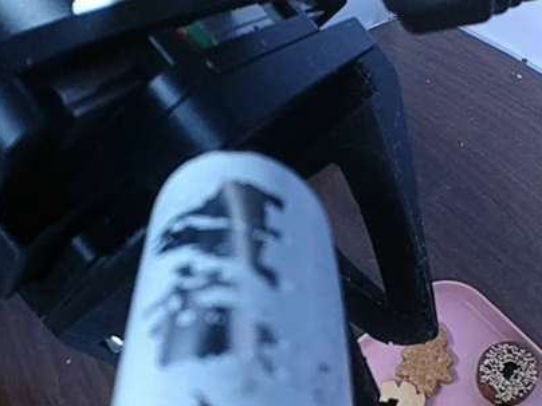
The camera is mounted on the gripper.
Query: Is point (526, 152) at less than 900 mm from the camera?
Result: Yes
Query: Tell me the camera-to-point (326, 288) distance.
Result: 60 mm
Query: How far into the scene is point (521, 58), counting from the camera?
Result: 525 mm
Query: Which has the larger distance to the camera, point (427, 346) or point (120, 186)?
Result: Point (427, 346)
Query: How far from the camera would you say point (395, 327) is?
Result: 121 mm
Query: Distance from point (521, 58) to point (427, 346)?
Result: 440 mm
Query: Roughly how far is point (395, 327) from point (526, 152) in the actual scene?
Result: 368 mm
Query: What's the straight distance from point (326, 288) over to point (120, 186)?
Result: 34 mm
